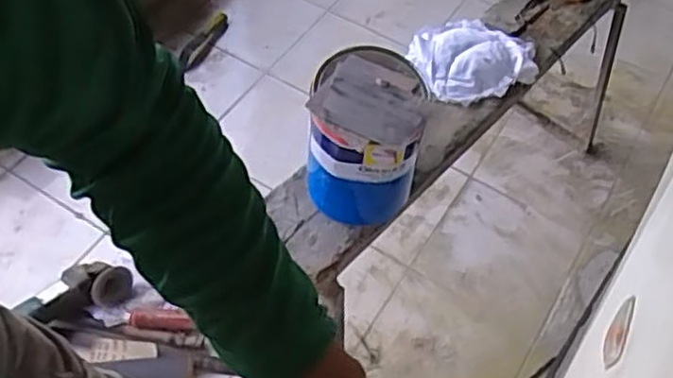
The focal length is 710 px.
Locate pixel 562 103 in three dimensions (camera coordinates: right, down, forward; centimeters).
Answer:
(64.1, -24.2, 200.4)

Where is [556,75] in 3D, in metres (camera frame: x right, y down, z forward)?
(0.624, -0.324, 2.010)

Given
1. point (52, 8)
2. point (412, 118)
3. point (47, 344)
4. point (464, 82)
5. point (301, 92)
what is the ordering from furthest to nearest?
point (301, 92) > point (464, 82) > point (412, 118) > point (47, 344) > point (52, 8)

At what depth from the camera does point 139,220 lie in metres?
0.413

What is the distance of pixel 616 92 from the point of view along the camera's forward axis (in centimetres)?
204.5

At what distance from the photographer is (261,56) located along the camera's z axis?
2.173 meters

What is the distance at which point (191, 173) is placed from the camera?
0.414m

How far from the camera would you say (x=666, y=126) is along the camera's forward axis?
6.446 feet

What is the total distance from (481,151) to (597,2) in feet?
1.644

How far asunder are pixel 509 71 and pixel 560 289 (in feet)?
1.811

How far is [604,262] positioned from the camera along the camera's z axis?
1.625 meters

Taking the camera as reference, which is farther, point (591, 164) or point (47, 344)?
point (591, 164)

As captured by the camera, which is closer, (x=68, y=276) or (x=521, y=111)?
(x=68, y=276)

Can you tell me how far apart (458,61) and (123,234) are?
3.188 ft

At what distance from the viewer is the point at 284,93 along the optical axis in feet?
6.977

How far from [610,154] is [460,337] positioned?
72.1cm

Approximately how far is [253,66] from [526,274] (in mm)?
1041

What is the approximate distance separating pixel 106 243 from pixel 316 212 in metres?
0.663

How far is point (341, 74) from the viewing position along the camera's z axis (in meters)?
0.991

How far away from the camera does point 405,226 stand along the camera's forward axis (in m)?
1.704

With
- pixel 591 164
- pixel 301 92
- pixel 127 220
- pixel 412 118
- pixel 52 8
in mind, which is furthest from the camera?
pixel 301 92

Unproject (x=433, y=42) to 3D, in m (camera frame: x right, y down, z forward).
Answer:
(0.184, -0.277, 1.343)
